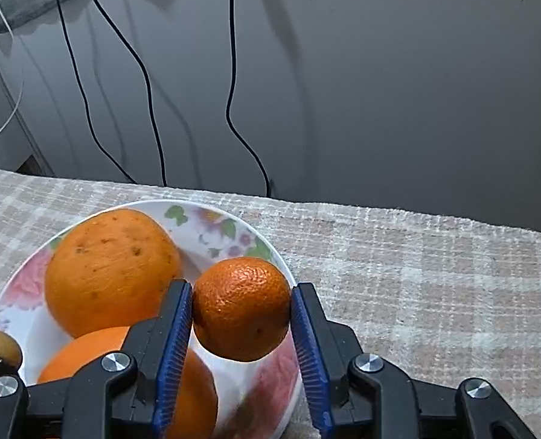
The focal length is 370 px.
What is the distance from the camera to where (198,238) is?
207mm

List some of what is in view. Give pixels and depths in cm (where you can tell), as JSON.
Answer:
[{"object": "flowered white plate", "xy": [264, 252]}, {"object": "small mandarin", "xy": [242, 316], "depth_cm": 11.4}]

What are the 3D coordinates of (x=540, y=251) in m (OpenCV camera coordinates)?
(0.180, 0.024, 0.199)

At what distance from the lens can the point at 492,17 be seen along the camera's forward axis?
259 millimetres

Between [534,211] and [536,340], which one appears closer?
[536,340]

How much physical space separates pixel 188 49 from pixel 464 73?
29.5 centimetres

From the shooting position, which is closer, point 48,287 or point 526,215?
point 48,287

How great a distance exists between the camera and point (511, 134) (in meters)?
0.339

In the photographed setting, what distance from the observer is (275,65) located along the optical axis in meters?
0.366

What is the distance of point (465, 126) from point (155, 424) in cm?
39.6

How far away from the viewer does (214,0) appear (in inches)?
12.74

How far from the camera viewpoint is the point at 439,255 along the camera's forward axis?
21.1 cm

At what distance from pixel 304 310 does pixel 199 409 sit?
0.056 m

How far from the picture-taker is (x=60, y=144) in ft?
1.818

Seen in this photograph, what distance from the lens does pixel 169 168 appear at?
1.727ft

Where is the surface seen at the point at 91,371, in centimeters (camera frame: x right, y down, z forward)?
(-3.8, 3.4, 7.0)

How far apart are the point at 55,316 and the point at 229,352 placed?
0.328ft

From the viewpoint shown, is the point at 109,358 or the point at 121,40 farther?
the point at 121,40
